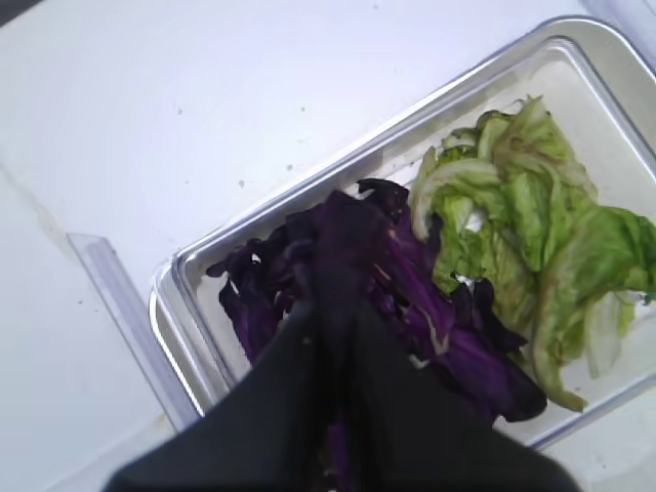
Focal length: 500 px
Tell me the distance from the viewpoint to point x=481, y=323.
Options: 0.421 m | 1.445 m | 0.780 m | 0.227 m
0.227 m
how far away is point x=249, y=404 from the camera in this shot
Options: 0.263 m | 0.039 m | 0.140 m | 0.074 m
0.074 m
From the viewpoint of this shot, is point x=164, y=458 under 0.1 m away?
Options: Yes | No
Yes
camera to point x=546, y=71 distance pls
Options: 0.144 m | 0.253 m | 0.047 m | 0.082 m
0.253 m
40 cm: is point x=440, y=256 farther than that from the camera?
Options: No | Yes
No
